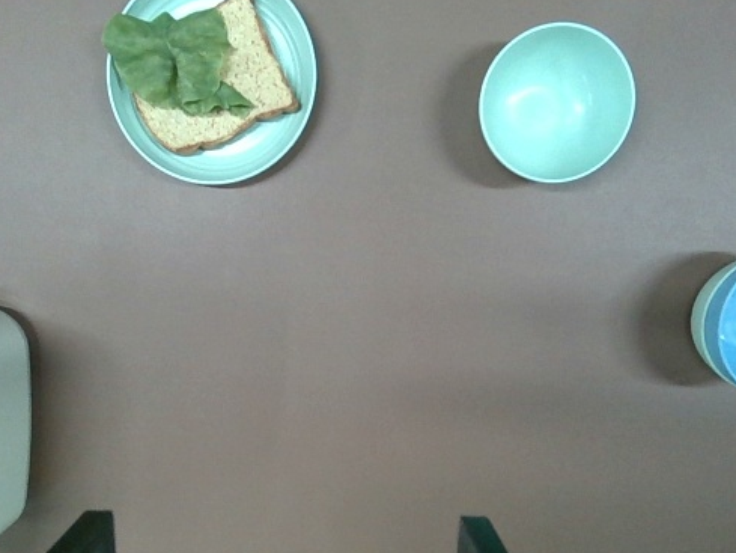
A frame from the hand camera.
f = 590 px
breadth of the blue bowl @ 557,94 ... 13.4 cm
